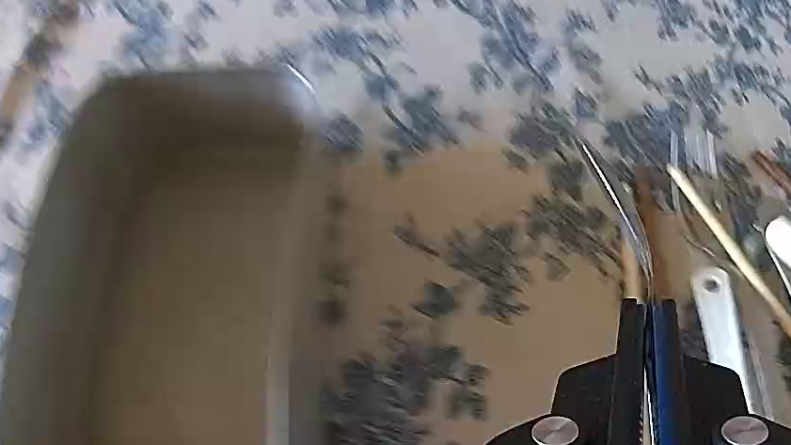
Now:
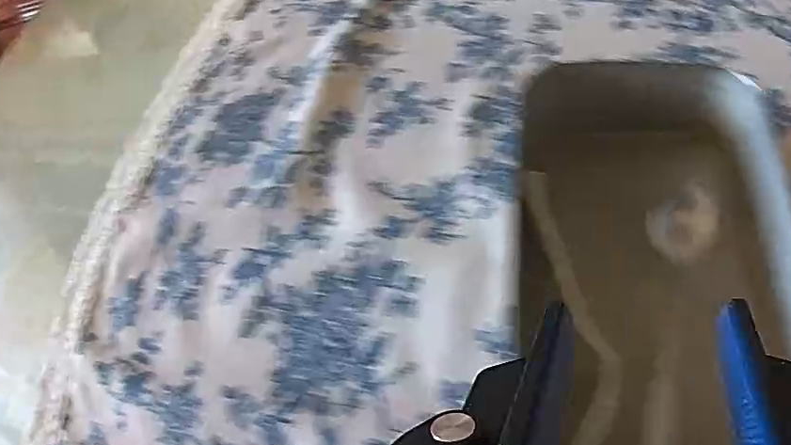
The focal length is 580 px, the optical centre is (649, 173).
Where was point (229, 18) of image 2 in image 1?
out of view
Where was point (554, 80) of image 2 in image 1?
[115, 95]
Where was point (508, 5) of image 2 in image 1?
out of view
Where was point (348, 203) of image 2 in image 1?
out of view
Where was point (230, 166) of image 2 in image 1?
out of view
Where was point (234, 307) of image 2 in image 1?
out of view
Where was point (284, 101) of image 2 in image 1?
out of view
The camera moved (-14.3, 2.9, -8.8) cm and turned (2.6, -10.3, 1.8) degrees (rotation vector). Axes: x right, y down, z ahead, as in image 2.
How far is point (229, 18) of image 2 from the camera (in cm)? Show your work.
In image 1: out of view, so can't triangulate
Depth by eye ≈ 37.3 cm
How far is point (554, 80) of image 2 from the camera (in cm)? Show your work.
In image 1: (115, 95)
Lens distortion: too large to triangulate
Depth by eye ≈ 29.2 cm
